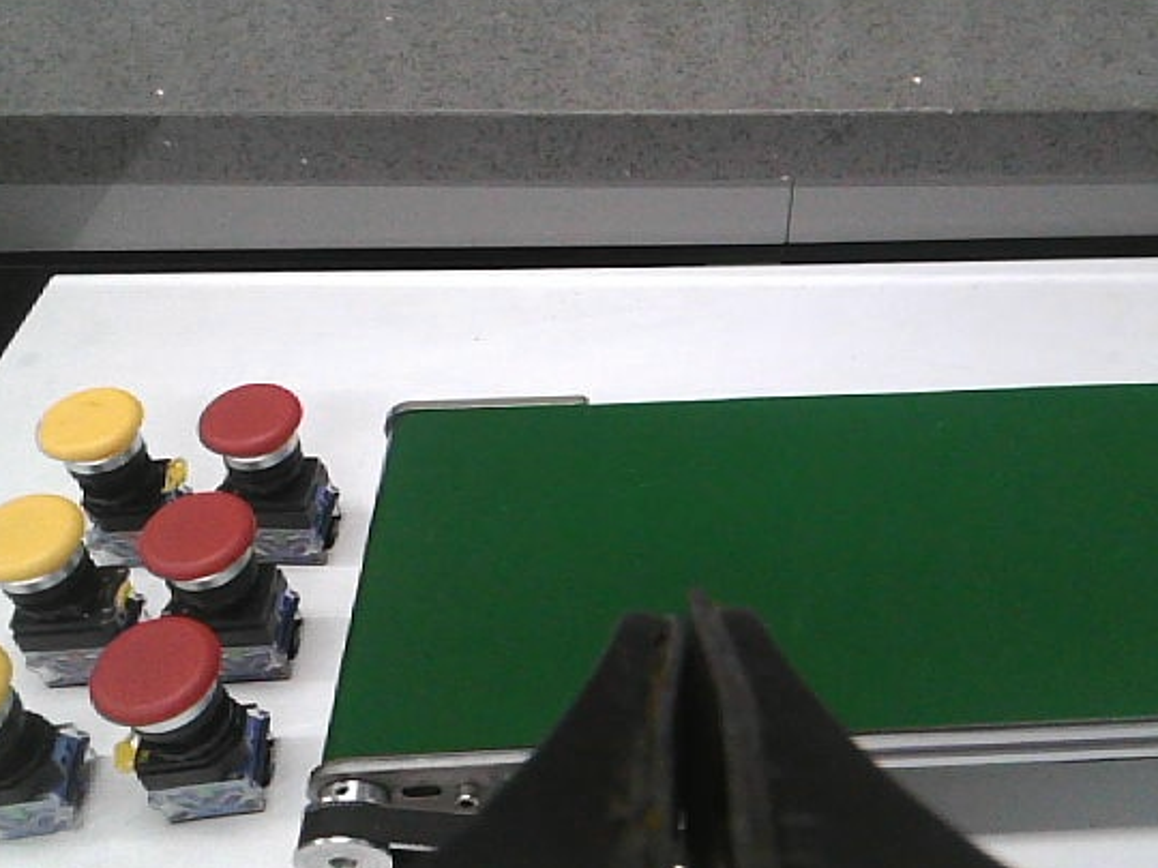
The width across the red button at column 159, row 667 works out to 0.038 m.
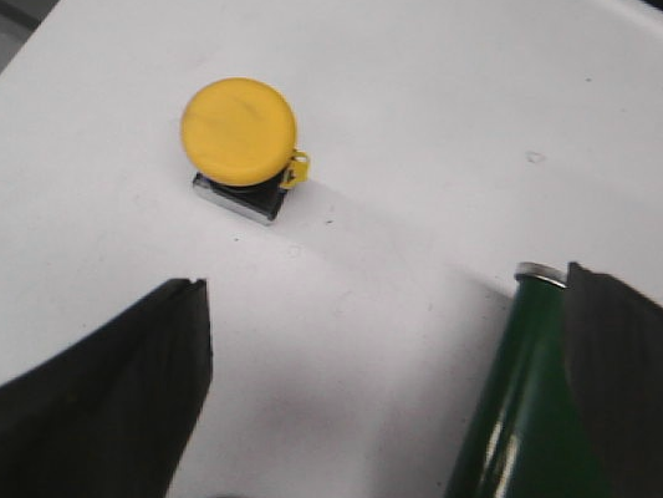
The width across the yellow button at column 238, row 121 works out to 0.036 m.
